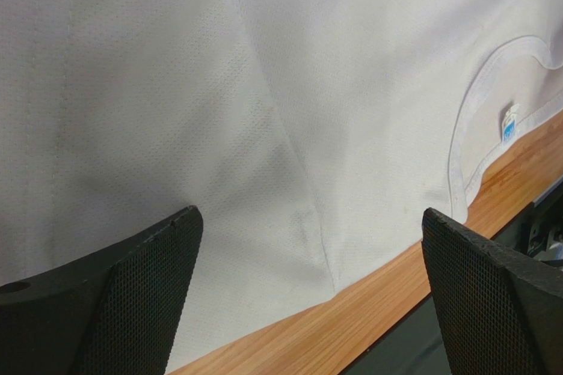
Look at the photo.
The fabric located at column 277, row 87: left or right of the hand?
Left
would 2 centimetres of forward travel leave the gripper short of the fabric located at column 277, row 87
Yes
